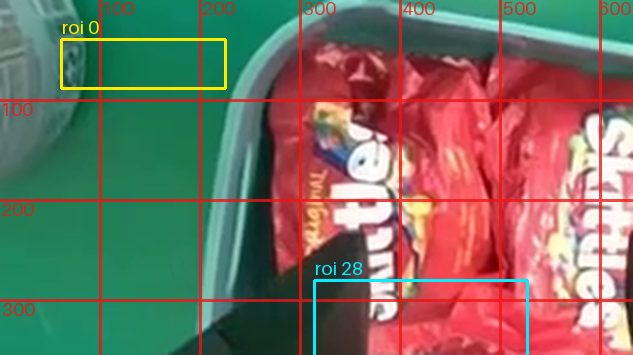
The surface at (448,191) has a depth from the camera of 17.4 cm.
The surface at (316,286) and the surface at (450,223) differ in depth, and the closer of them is the surface at (316,286).
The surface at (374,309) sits 18.2 cm from the camera.
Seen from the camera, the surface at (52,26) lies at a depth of 16.9 cm.
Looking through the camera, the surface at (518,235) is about 18.0 cm away.
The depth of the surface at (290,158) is 17.1 cm.
